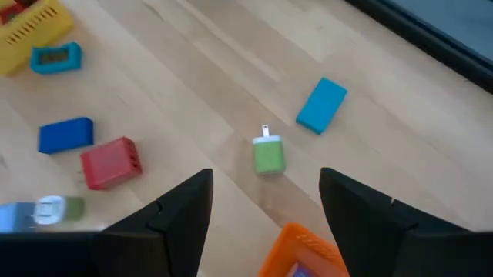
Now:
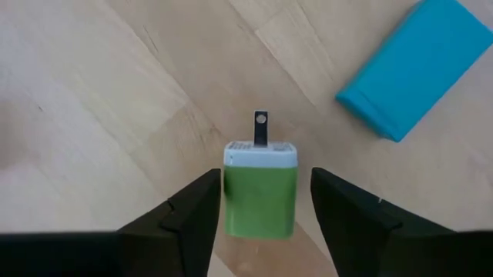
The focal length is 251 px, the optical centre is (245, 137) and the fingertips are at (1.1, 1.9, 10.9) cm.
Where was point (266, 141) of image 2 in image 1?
[268, 135]
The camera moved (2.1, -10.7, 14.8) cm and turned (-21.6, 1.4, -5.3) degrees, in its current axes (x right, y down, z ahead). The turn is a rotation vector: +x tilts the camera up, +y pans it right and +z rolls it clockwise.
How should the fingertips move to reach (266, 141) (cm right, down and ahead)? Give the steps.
In image 1: (268, 135)
Lens distortion: small
With the camera's turn undone = (268, 135) rotated by (21.6, -1.4, 5.3) degrees = (268, 38)
Disparity in y = 38 − 141 = -103 px
Pixels from centre = 38 − 137 = -99 px
Depth = (focal length × move down − pixels from centre × move ahead) / disparity = (251 × (-10.7) − (-99) × 14.8) / (-103) = (-2685.7 − (-1465.2)) / (-103) = -1220.5 / (-103) = 11.8 cm
Right of the camera = (x − centre x) × depth / focal length = (266 − 245) × 11.8 / 251 = 1.0 cm
Down from the camera = (y − centre y) × depth / focal length = (141 − 137) × 11.8 / 251 = 0.2 cm
From the fingertips = (right, down, depth) − fingertips = (1.0, 0.2, 11.8) − (1.1, 1.9, 10.9) = (-0.1, -1.7, 0.9) cm
Would the fingertips close on that exact spot? maybe
